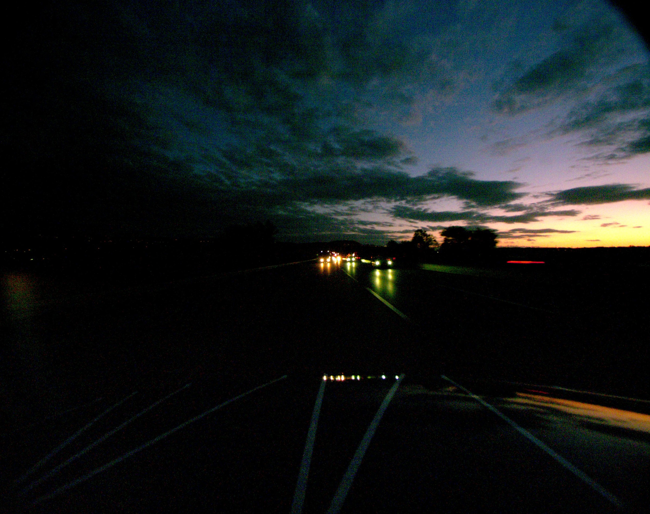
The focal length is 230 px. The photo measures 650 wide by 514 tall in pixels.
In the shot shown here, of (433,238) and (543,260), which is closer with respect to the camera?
(543,260)

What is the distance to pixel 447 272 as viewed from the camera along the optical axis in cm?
1868

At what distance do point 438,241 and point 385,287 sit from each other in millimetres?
69809

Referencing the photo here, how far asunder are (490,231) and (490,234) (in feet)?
3.18

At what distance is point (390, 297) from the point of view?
29.7 ft

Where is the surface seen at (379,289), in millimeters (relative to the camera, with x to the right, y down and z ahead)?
(2590, 1460, 11157)

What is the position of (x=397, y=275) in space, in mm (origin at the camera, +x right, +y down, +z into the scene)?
(5682, 1285, 18334)

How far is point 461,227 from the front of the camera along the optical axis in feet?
186

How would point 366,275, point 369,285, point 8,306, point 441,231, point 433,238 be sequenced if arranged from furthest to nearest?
point 433,238
point 441,231
point 366,275
point 369,285
point 8,306

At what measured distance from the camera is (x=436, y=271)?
66.4ft

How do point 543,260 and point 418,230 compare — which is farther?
point 418,230

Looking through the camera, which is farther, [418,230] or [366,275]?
[418,230]

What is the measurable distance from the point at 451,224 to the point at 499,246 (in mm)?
14083

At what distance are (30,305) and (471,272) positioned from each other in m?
19.8

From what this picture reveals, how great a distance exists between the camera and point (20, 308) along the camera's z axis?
515 cm

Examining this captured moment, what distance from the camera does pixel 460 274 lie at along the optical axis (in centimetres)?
1685

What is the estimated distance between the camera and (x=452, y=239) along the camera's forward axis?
2273 inches

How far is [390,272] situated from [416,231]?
6381 centimetres

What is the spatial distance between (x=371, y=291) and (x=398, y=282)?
375 centimetres

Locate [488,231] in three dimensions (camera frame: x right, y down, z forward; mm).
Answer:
(33208, -5731, 46761)

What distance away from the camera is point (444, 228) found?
5958 centimetres

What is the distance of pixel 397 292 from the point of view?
402 inches

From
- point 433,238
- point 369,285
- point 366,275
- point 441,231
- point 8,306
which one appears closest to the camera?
point 8,306
